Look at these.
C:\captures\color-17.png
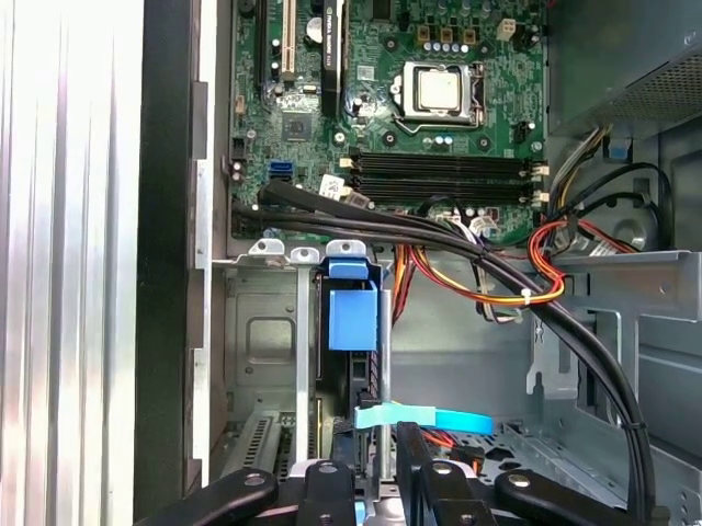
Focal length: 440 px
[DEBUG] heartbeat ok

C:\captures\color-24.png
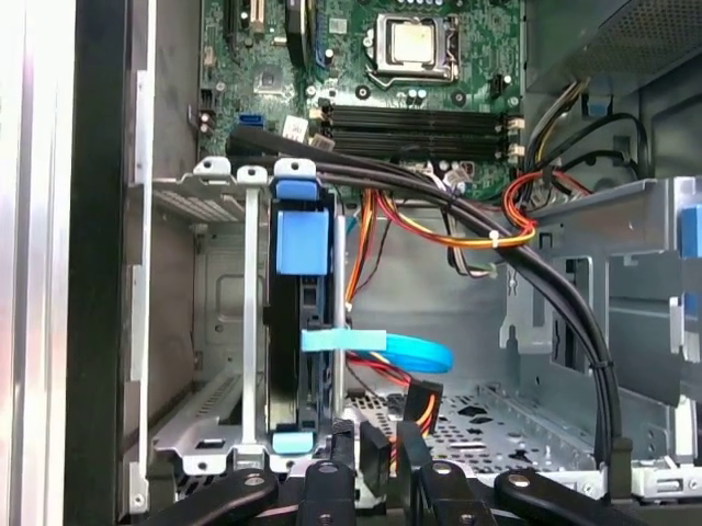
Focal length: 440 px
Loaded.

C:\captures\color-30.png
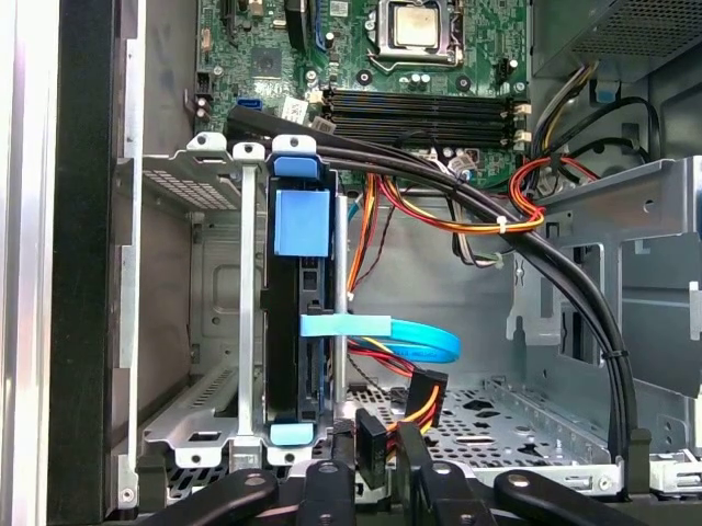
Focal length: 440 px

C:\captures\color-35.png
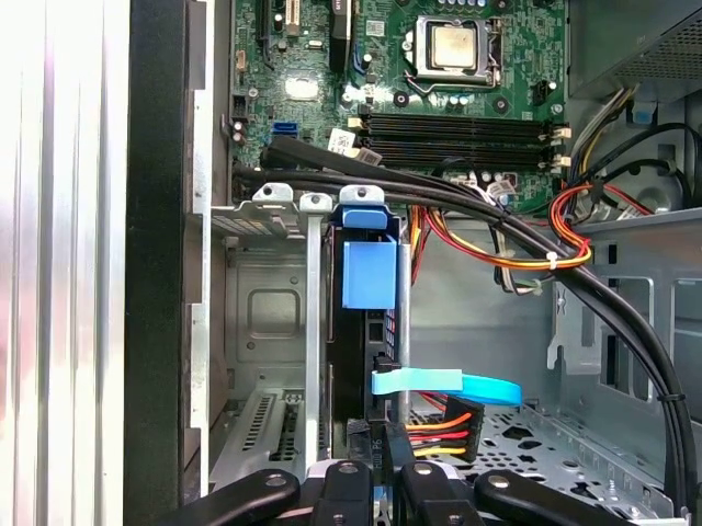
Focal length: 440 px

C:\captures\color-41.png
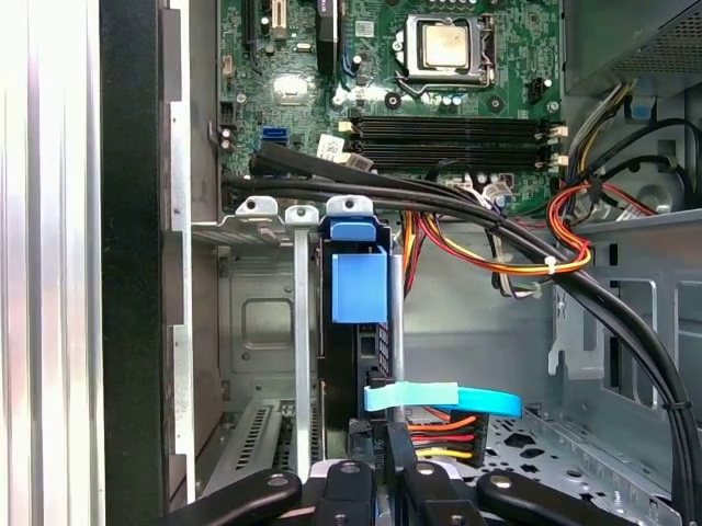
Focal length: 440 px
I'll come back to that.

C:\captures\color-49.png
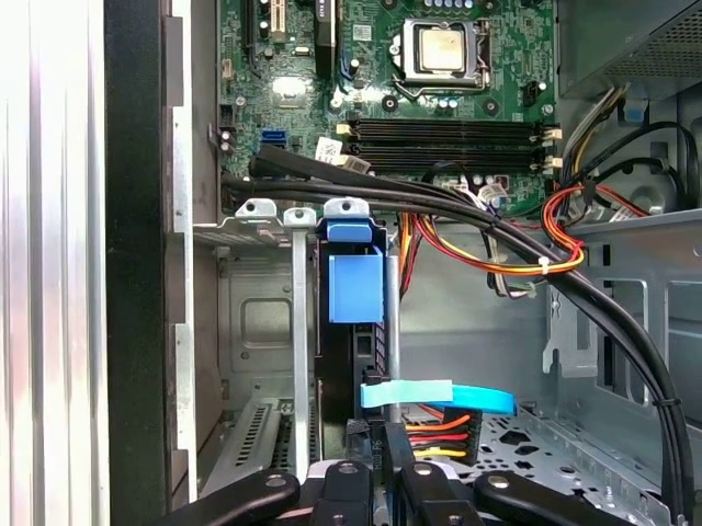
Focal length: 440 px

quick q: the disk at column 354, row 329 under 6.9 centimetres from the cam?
Nope
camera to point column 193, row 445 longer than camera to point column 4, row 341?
Nope
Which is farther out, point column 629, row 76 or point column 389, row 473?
Point column 629, row 76
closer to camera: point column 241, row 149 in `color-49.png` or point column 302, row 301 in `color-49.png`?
Point column 302, row 301 in `color-49.png`
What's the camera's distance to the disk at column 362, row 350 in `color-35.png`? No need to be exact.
About 17 centimetres
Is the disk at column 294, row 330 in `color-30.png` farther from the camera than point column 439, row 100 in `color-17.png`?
Nope
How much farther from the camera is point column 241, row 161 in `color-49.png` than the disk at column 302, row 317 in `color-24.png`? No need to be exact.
11 centimetres
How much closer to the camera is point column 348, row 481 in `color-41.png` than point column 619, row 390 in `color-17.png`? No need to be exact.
12 centimetres
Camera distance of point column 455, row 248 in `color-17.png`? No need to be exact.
About 28 centimetres
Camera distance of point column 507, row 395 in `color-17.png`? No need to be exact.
About 36 centimetres
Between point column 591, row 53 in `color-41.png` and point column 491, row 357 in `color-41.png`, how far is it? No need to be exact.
About 23 centimetres
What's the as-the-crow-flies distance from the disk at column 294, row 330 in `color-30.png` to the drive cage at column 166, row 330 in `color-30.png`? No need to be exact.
About 12 centimetres
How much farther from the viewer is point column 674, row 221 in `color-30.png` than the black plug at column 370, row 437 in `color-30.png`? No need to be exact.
About 5 centimetres
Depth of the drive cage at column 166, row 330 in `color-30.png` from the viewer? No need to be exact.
About 25 centimetres
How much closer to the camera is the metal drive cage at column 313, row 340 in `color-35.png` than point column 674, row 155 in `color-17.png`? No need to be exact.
18 centimetres
